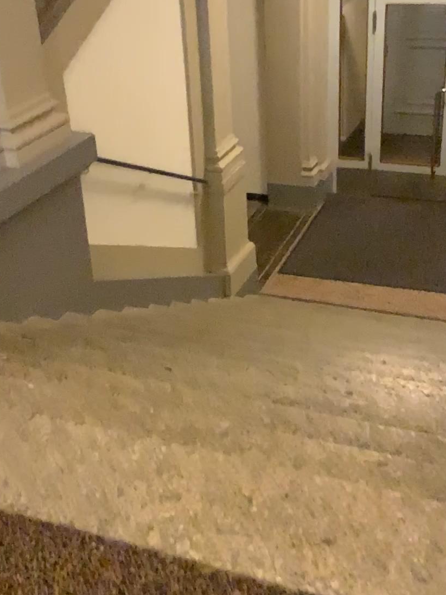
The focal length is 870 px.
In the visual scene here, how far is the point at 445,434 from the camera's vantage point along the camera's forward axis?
9.11 feet

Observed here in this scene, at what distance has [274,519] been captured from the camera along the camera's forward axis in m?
1.99

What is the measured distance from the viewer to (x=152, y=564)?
6.17ft

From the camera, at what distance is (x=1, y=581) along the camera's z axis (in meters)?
1.86

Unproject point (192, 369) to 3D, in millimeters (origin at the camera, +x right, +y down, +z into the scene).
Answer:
(-118, 279, 3410)

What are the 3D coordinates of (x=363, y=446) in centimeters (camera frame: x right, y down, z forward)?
(41, 43, 256)

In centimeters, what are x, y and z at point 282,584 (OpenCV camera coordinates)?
(12, 59, 182)

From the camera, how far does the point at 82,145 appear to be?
4449mm

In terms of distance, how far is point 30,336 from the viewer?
150 inches

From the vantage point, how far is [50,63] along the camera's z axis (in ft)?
14.5

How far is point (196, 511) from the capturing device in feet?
6.62

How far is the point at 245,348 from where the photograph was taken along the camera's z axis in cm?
403
